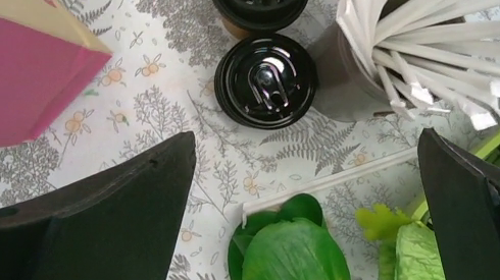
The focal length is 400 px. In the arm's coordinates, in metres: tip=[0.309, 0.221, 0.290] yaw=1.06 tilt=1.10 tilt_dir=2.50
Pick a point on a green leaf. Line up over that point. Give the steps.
Green leaf: pixel (295, 269)
Spot straight below the gripper: (245, 162)
Error right in the picture ≈ 0.040 m
Error up in the picture ≈ -0.092 m
Picture right, in the arm's axes = (cos(yaw), sin(yaw)) = (cos(1.06), sin(1.06)) = (0.489, 0.872)
Picture up, in the arm's axes = (-sin(yaw), cos(yaw)) = (-0.872, 0.489)
Move = error right × picture right + error up × picture up = 0.040 × (0.489, 0.872) + (-0.092) × (-0.872, 0.489) = (0.100, -0.010) m
Target = tip + move = (0.309, 0.221) + (0.100, -0.010) = (0.409, 0.211) m
Length of the move = √(0.100² + (-0.010)²) = 0.100 m
Lined up to begin with (within 0.02 m)? 0.100 ≥ 0.02, so no
